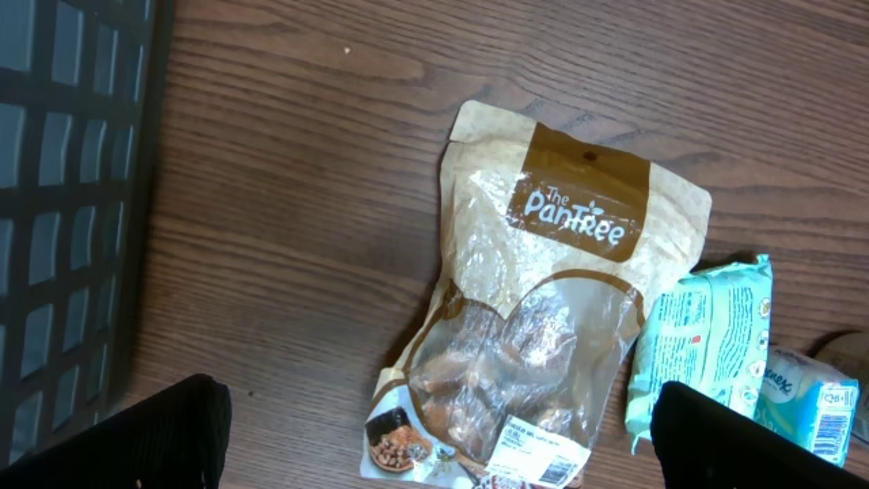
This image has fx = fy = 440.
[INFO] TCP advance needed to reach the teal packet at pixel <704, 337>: 13.5 centimeters.
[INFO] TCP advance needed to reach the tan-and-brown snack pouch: 14.3 centimeters.
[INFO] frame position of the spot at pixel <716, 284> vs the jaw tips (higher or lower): Higher.
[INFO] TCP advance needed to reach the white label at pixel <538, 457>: 9.9 centimeters.
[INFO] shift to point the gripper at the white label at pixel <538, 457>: Right 5.8 centimeters, then down 14.4 centimeters.
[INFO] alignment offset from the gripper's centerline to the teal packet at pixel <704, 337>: Right 15.6 centimeters, then down 8.8 centimeters.
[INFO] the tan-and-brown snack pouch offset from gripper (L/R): Right 7.4 centimeters.
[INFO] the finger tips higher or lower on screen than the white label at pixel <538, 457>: Higher.
